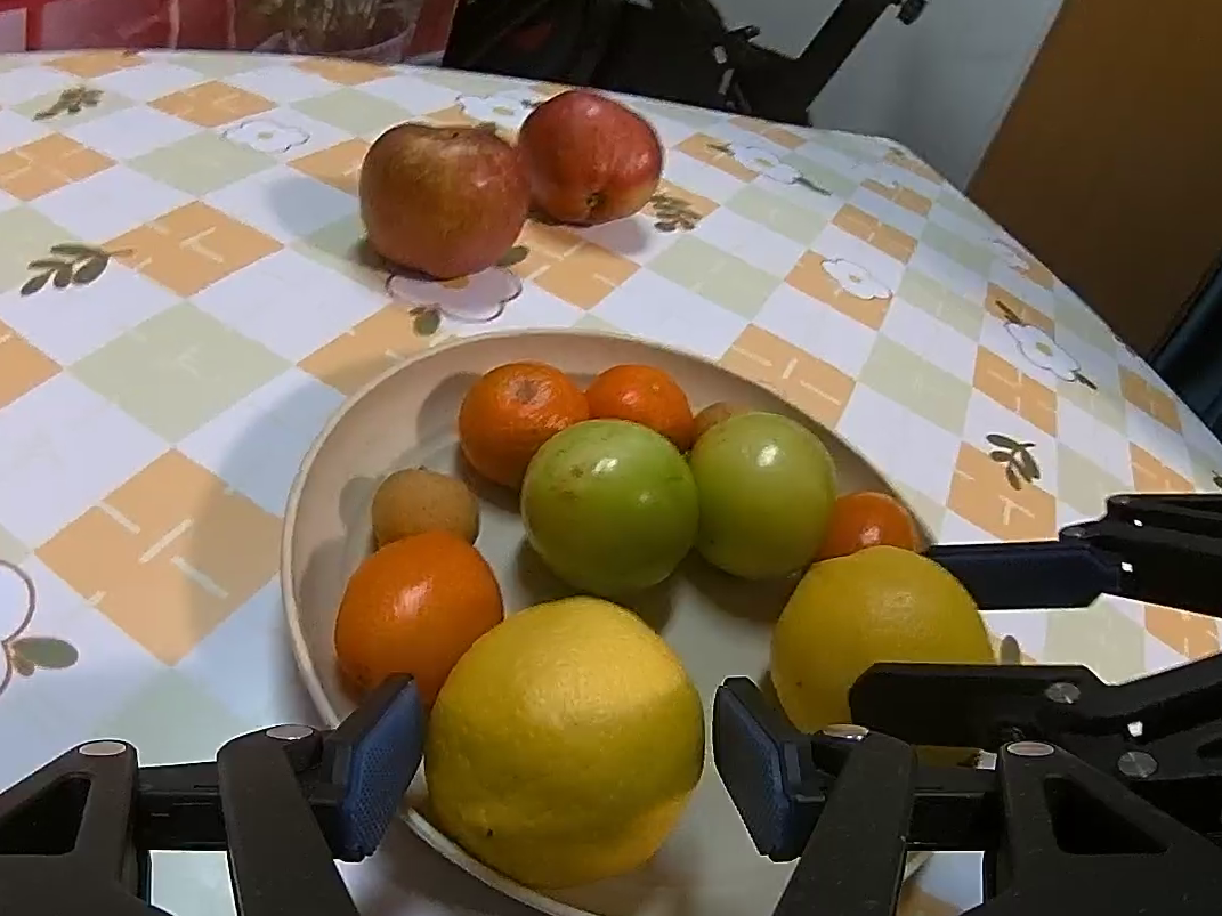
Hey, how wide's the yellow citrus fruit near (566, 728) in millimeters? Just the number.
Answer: 49
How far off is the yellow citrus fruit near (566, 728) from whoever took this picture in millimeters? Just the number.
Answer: 140
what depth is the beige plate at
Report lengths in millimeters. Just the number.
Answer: 183
